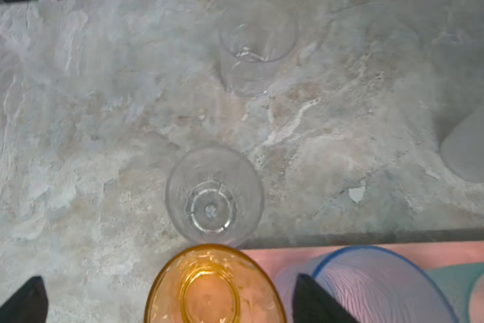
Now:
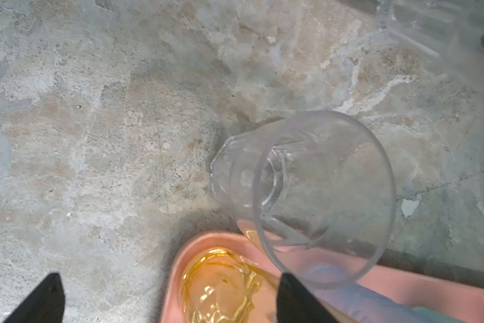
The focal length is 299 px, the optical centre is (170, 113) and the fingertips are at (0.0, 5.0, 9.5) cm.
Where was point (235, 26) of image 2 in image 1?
[175, 118]
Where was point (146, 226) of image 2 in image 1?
[148, 266]
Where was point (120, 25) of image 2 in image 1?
[106, 146]
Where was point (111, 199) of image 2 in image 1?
[122, 253]
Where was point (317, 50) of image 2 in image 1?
[236, 111]
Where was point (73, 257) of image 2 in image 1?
[105, 300]
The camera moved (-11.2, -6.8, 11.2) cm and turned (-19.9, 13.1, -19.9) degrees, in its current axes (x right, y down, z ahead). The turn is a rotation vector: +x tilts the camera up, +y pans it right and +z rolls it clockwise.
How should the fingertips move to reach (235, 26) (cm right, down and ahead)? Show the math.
Same point in image 1: (175, 118)
Lens distortion: small
Corrected for the turn = (175, 118) rotated by (19.9, -13.1, 19.9) degrees = (122, 0)
Disparity in x = 122 − 235 = -113 px
Pixels from centre = 122 − 170 = -48 px
Depth = (focal length × move right − pixels from centre × move ahead) ÷ disparity = (299 × (-11.2) − (-48) × 11.2) ÷ (-113) = (-3348.8 − (-537.6)) ÷ (-113) = -2811.2 ÷ (-113) = 24.9 cm
Right of the camera ≈ 5.4 cm
Down from the camera ≈ -6.8 cm
From the fingertips = (right, down, depth) − fingertips = (5.4, -6.8, 24.9) − (0.0, 5.0, 9.5) = (5.4, -11.8, 15.4) cm
Between the fingers? no
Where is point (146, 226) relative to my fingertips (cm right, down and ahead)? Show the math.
Same point in image 1: (148, 266)
Lens distortion: small
Corrected for the turn = (148, 266) rotated by (19.9, -13.1, 19.9) degrees = (51, 130)
Disparity in y = 130 − 226 = -96 px
Pixels from centre = 130 − 113 = 17 px
Depth = (focal length × move down − pixels from centre × move ahead) ÷ disparity = (299 × (-6.8) − 17 × 11.2) ÷ (-96) = (-2033.2 − 190.4) ÷ (-96) = -2223.6 ÷ (-96) = 23.2 cm
Right of the camera ≈ -1.9 cm
Down from the camera ≈ 8.2 cm
From the fingertips = (right, down, depth) − fingertips = (-1.9, 8.2, 23.2) − (0.0, 5.0, 9.5) = (-1.9, 3.2, 13.7) cm
Between the fingers? no
